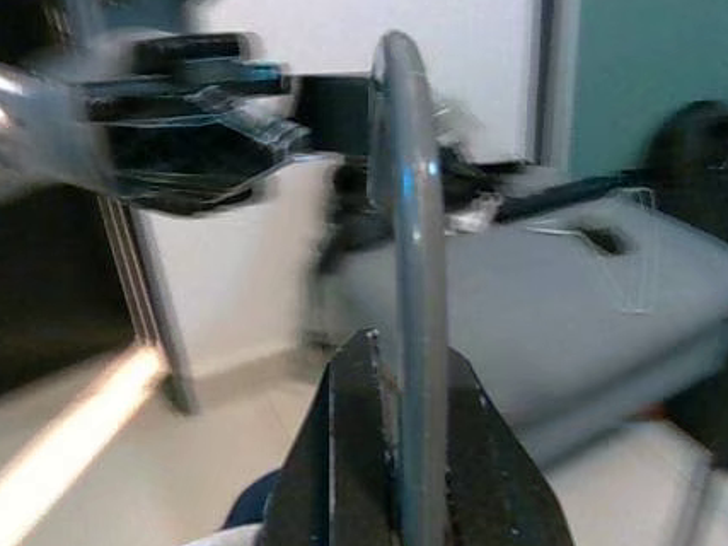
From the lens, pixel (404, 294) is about 6.3 cm away.
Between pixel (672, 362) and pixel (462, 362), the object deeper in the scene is pixel (672, 362).
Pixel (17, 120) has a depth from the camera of 26.5 cm.
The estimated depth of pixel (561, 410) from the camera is 84.3 cm.
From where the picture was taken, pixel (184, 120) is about 20.7 cm away.
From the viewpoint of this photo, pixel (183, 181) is 22.5 cm away.
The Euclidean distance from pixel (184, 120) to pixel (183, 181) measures 2.5 cm.
